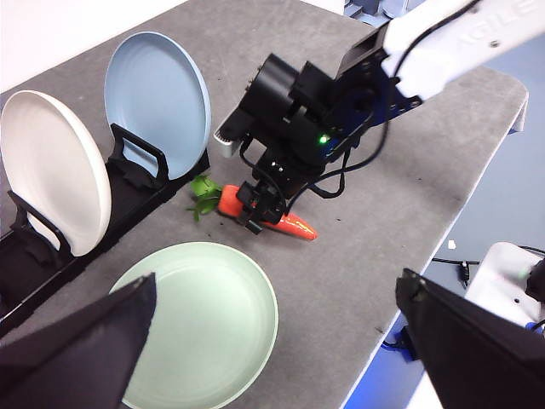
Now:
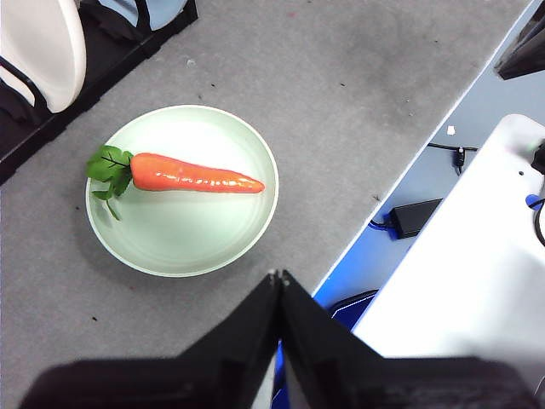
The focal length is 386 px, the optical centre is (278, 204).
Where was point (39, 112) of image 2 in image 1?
[62, 256]
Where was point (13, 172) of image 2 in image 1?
[30, 314]
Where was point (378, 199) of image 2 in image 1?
[381, 331]
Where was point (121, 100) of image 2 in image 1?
[138, 240]
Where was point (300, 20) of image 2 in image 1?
hidden
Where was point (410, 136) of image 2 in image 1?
[405, 266]
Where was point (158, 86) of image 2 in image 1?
[172, 227]
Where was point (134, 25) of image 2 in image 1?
[155, 176]
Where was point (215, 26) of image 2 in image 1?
[224, 173]
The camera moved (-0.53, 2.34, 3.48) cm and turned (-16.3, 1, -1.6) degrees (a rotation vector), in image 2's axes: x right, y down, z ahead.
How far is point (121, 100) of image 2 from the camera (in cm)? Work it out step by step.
In image 1: (138, 240)
Lens distortion: small
With the camera's turn undone = (138, 240) rotated by (16.3, -1, 1.6) degrees = (129, 125)
Shift in y = 125 - 100 = 25 px
Pixels from centre = 125 - 204 = -79 px
Depth = (focal length * move down - pixels from centre * move ahead) / shift = (386 * 2.34 - (-79) * 3.48) / 25 = (903.24 - (-274.92)) / 25 = 1178.16 / 25 = 47.1 cm
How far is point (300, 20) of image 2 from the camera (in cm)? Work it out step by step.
In image 1: hidden, so can't triangulate
Depth ~ 54.0 cm
